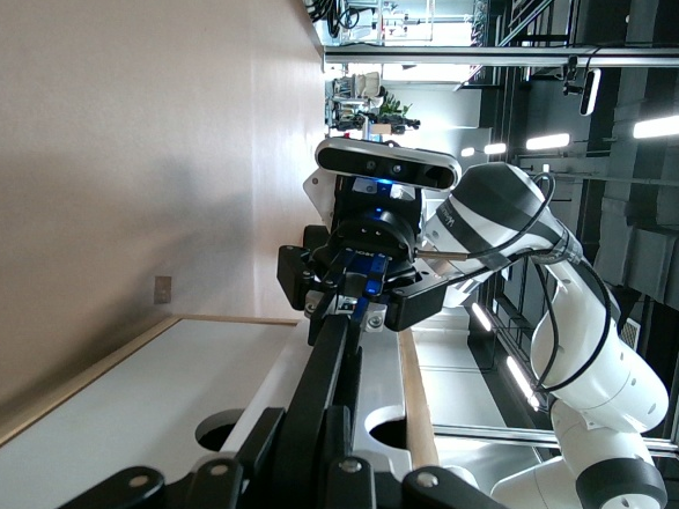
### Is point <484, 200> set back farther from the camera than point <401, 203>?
yes

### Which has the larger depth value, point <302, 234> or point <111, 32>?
point <302, 234>

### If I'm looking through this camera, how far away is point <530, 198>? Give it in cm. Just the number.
44.8

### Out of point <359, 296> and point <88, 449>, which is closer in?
point <88, 449>

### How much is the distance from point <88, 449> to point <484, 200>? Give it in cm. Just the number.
38.9

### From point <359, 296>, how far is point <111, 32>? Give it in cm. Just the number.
24.5

